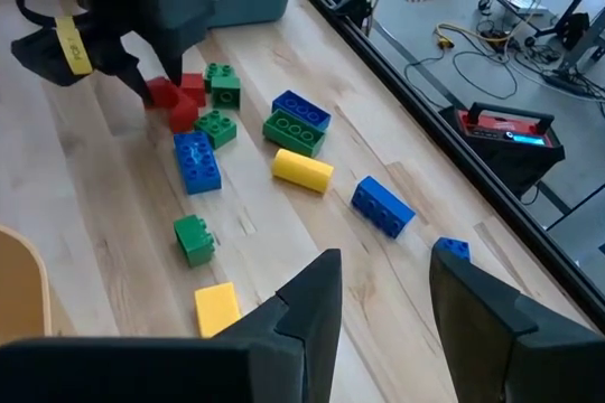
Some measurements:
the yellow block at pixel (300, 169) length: 0.059 m
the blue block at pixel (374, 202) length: 0.063 m
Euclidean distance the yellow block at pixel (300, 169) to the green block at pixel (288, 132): 0.062 m
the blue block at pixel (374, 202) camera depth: 0.372 m
